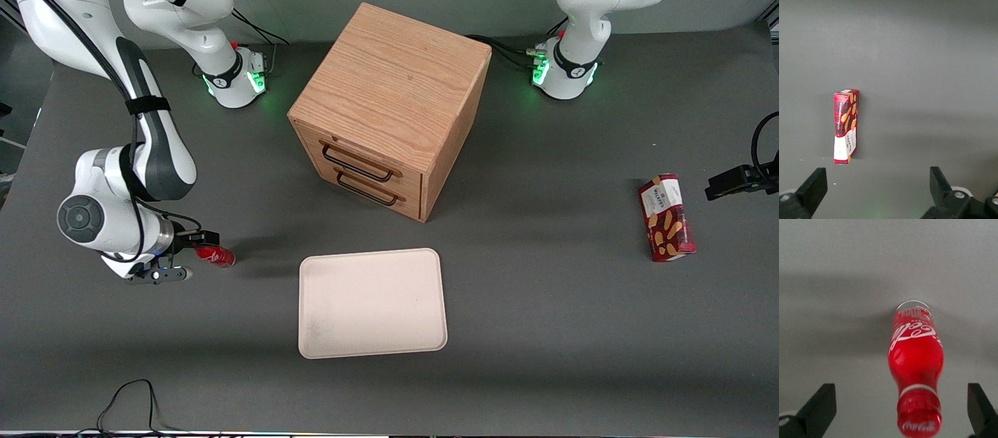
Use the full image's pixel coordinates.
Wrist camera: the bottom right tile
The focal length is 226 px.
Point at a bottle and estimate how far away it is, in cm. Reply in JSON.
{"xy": [916, 377], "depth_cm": 16.6}
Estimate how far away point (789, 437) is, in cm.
8.3
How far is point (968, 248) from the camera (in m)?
0.279
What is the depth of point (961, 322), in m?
0.309
